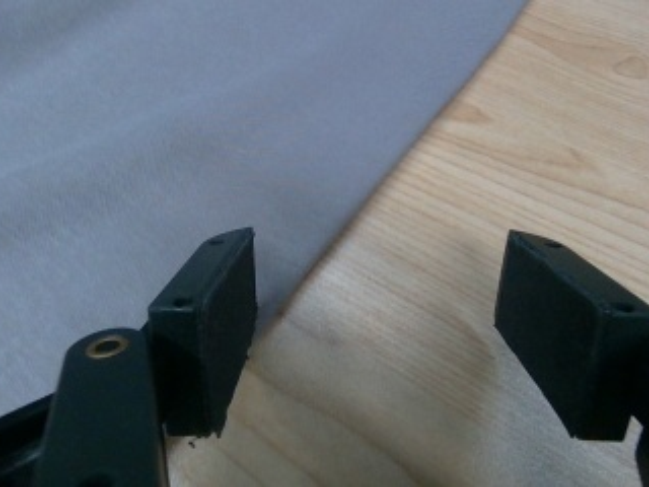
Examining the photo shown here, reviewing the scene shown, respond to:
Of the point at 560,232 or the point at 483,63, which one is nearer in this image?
the point at 560,232

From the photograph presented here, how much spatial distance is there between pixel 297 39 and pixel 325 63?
0.71 inches

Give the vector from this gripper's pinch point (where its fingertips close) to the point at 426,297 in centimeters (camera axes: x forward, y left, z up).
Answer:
(0.5, -1.6, -0.8)

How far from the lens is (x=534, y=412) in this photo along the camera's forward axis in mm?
103

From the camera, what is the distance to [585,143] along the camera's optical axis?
0.481 ft

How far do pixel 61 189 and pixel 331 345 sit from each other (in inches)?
3.71

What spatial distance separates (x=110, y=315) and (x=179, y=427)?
0.058 m

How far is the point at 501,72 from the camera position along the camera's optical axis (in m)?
0.164

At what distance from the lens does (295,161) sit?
0.140m

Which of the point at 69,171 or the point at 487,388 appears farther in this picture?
the point at 69,171

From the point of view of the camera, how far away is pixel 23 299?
0.116m

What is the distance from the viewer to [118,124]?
5.80 inches

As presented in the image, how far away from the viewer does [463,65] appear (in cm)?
16.5

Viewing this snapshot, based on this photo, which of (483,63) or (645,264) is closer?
(645,264)

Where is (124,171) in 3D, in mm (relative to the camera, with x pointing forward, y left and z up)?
(138, 62, 22)

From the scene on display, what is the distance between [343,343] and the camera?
0.111 m

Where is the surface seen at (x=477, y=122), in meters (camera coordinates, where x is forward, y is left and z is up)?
(0.151, -0.053, 0.042)

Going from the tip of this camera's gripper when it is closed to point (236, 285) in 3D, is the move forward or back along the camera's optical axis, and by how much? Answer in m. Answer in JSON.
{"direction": "back", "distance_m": 0.030}

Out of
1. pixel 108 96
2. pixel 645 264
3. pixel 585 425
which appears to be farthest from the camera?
pixel 108 96

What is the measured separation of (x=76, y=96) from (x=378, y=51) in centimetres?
11.0

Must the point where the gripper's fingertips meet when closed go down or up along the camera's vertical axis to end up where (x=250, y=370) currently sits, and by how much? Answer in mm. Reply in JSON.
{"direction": "down", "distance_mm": 24}

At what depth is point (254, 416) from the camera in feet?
0.334

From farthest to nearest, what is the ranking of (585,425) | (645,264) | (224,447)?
(645,264) → (224,447) → (585,425)

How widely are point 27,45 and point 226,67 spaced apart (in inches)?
3.00

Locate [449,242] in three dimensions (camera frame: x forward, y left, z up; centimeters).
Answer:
(12.6, -3.6, 0.0)

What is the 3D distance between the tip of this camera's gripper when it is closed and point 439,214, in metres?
0.033

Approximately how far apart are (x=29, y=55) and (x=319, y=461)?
17.3 centimetres
